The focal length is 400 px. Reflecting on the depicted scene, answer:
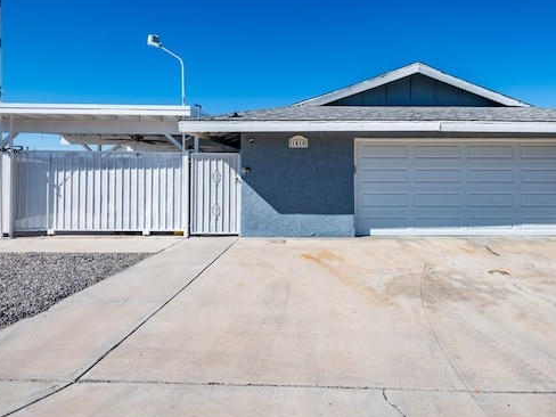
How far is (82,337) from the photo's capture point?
3.98 meters

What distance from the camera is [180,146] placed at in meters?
12.8

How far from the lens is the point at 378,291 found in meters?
5.29

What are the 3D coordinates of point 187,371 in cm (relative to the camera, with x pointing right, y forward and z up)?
(-71, 325, -129)

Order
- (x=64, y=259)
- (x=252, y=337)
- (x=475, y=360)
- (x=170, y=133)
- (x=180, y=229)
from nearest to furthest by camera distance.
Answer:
1. (x=475, y=360)
2. (x=252, y=337)
3. (x=64, y=259)
4. (x=180, y=229)
5. (x=170, y=133)

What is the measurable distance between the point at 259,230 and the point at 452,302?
5.39 metres

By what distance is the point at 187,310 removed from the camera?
15.3 ft

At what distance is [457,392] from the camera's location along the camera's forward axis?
111 inches

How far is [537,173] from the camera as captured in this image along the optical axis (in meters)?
8.97

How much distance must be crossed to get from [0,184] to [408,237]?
964cm

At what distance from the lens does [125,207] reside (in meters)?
10.0

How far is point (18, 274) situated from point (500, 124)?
9216mm

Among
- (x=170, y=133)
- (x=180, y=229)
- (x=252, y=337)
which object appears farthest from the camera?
(x=170, y=133)

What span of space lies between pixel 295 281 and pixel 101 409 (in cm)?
335

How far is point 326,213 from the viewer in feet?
30.3

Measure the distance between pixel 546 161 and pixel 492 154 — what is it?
4.19ft

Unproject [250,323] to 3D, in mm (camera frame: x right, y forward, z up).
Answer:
(-285, 4268, -1206)

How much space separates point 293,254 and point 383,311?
10.6ft

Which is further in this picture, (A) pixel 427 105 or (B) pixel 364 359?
(A) pixel 427 105

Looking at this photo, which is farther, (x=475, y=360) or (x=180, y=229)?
(x=180, y=229)

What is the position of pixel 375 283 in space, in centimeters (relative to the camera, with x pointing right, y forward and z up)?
(141, 567, -107)

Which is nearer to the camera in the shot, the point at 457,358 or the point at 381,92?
the point at 457,358

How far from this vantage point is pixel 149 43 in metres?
11.1
